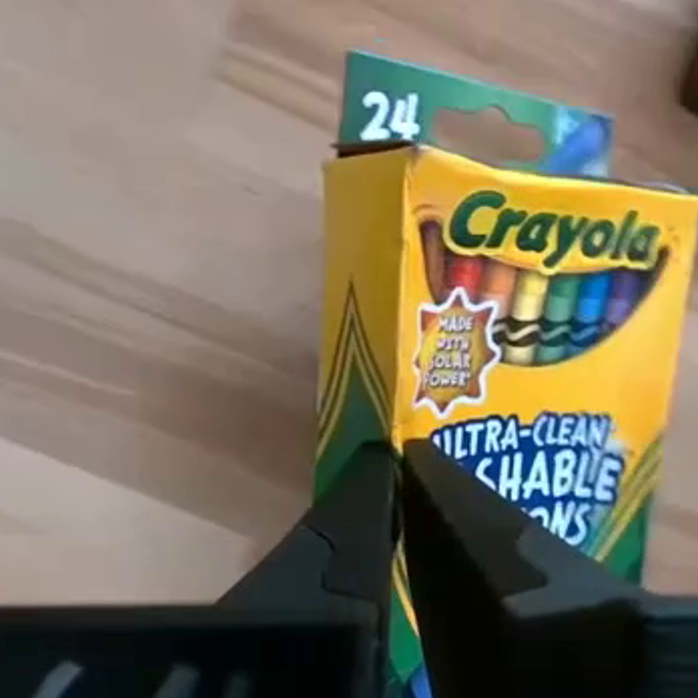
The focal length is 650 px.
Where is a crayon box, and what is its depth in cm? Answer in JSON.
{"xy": [508, 275], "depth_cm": 10.6}
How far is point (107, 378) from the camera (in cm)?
17.1
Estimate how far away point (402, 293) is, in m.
0.100
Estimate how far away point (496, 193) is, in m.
0.101
